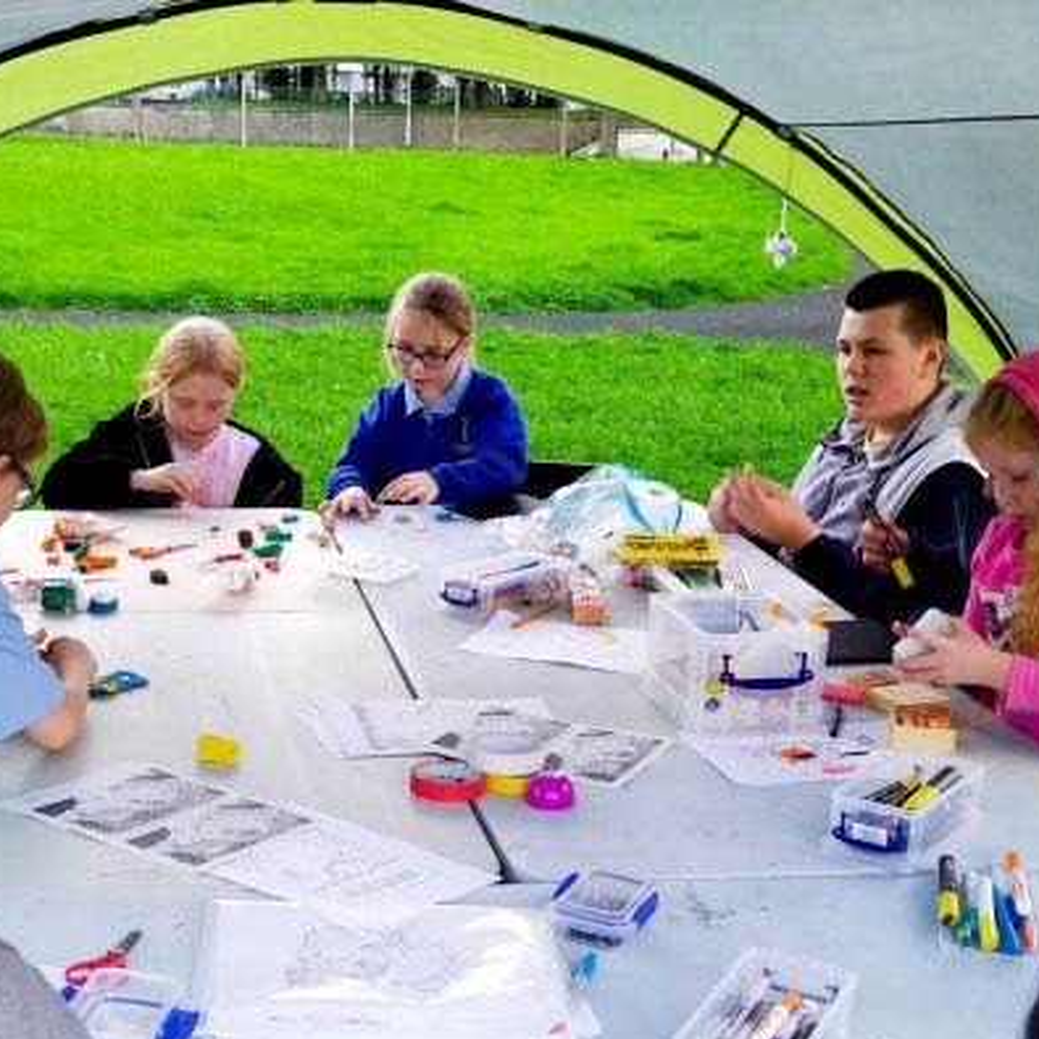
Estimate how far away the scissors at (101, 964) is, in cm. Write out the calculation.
Opposite edges: (59, 988), (140, 941)
True size parallel to the image plane: about 9.5 cm
Apparent size = sqrt((140 - 59)^2 + (988 - 941)^2) = 94 px
Focal length: about 1680 px
Depth = focal length * true size / apparent size = 1680 * 9.5 / 94 = 169.8 cm
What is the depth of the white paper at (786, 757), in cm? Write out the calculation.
Opposite edges: (696, 754), (890, 754)
True size parallel to the image plane: about 28.1 cm
Apparent size = 890 - 696 = 194 px
Depth = focal length * true size / apparent size = 1680 * 28.1 / 194 = 243.3 cm
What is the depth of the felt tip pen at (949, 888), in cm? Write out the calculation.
Opposite edges: (951, 855), (951, 932)
True size parallel to the image plane: about 8.7 cm
Apparent size = 932 - 855 = 77 px
Depth = focal length * true size / apparent size = 1680 * 8.7 / 77 = 189.8 cm
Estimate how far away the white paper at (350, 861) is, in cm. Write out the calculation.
Opposite edges: (212, 870), (491, 881)
True size parallel to the image plane: about 32.8 cm
Apparent size = sqrt((491 - 212)^2 + (881 - 870)^2) = 279 px
Depth = focal length * true size / apparent size = 1680 * 32.8 / 279 = 197.5 cm
